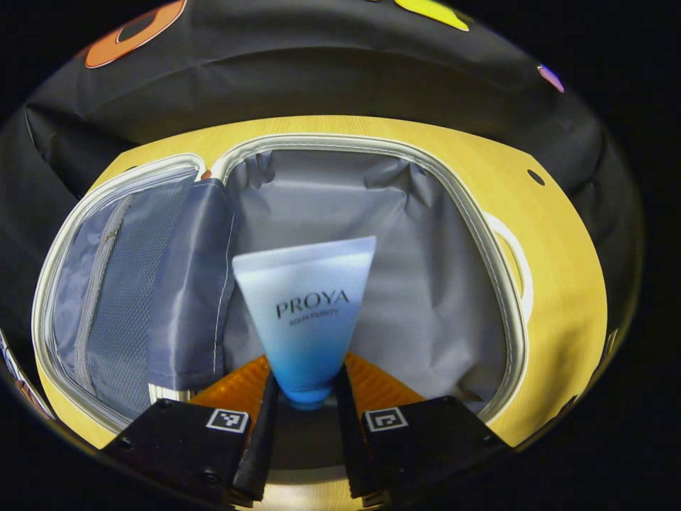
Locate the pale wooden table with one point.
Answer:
(568, 298)

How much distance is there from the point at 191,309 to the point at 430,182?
0.229m

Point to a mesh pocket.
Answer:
(121,284)

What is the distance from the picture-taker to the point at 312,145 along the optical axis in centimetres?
18.4

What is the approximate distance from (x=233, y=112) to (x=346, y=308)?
1.382ft

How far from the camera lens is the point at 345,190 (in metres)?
0.225

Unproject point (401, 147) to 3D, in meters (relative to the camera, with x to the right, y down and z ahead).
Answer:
(0.061, -0.116, 0.188)

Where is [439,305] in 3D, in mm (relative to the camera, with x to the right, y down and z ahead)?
(86, 48, 175)

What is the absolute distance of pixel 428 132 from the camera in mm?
333

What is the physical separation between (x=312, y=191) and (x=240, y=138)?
0.210 meters

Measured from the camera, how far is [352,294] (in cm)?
7.3

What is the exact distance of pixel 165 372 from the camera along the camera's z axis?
0.075 meters

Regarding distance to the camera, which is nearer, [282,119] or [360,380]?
[360,380]

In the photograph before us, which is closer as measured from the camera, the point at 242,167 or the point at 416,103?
the point at 242,167

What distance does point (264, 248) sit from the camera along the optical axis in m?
0.184

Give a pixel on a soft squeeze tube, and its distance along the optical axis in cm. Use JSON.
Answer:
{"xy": [306, 312], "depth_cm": 7.0}

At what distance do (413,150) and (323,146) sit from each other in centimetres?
8.6

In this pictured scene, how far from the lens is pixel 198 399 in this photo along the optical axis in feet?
0.207

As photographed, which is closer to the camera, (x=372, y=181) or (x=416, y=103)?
(x=372, y=181)

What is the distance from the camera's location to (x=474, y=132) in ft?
1.143
